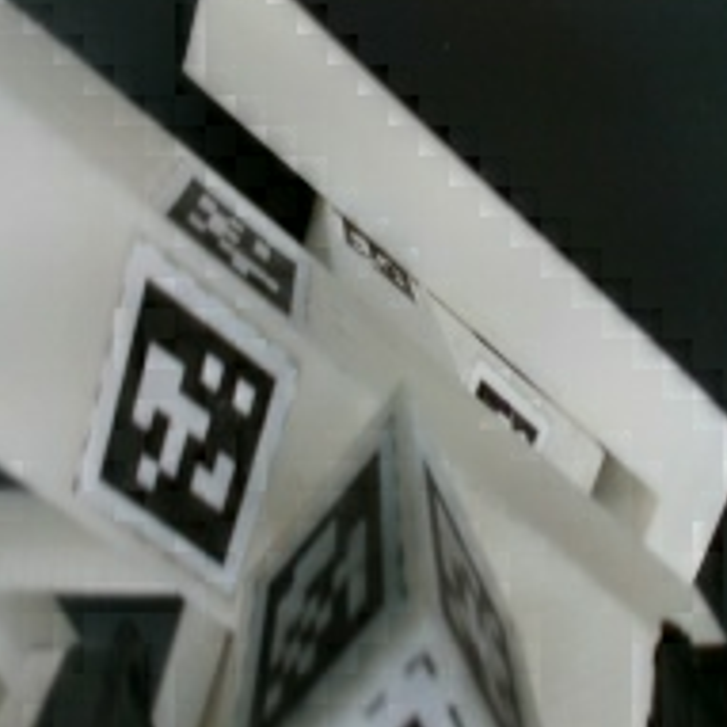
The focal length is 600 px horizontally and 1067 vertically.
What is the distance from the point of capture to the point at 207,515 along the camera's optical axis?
95 millimetres

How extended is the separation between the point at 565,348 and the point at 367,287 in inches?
2.71

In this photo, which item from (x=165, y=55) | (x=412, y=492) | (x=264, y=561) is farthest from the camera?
(x=165, y=55)

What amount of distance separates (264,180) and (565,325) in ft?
0.299

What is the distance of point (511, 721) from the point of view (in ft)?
0.230

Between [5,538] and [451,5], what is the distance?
0.448 ft

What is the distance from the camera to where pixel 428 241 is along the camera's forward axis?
16.3 cm

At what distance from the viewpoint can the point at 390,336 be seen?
0.120 m

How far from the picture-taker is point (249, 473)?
9.4 centimetres

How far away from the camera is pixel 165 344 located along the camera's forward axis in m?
0.089

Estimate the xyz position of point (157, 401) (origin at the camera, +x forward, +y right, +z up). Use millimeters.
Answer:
(90, -31, -3)

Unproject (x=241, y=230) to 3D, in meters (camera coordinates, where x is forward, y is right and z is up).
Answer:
(0.104, -0.021, 0.013)

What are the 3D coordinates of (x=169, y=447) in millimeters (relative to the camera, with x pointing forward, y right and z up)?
(92, -30, -7)

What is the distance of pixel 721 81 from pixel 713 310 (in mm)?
42

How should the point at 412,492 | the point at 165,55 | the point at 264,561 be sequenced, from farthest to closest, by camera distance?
the point at 165,55 → the point at 264,561 → the point at 412,492

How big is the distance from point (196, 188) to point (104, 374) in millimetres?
24

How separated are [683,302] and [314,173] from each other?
5.06 inches

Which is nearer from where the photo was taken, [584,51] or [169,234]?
[169,234]

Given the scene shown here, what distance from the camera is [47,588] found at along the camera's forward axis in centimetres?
10.6

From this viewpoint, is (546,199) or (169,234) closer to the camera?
(169,234)

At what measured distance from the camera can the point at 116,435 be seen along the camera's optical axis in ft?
0.298

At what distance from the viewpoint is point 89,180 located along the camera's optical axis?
0.084m
